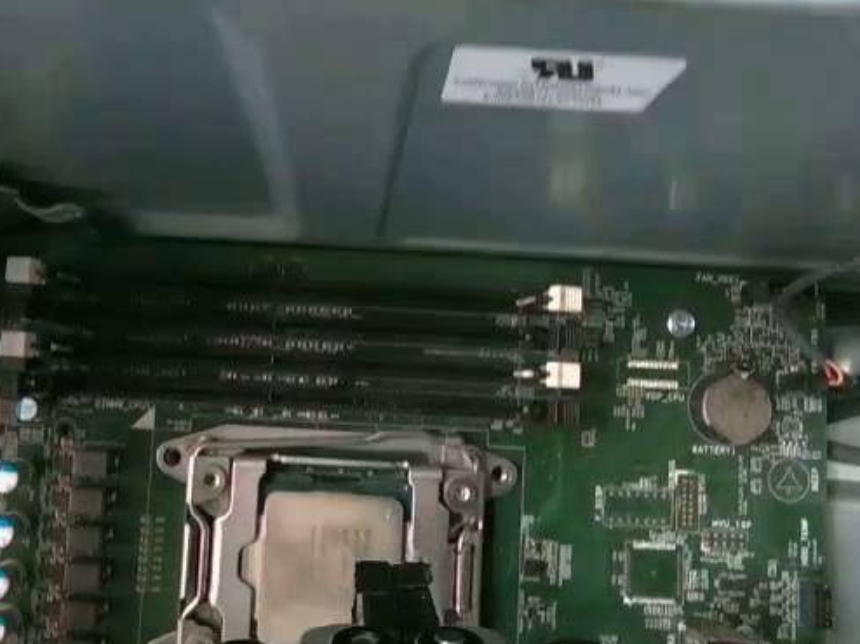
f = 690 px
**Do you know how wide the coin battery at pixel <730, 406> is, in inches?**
0.8 inches, roughly.

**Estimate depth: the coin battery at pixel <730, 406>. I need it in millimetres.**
The depth is 194 millimetres.

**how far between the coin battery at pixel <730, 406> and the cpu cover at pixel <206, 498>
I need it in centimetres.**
Roughly 15.0 centimetres.

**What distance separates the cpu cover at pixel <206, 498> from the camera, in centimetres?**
Roughly 19.1 centimetres from the viewpoint.

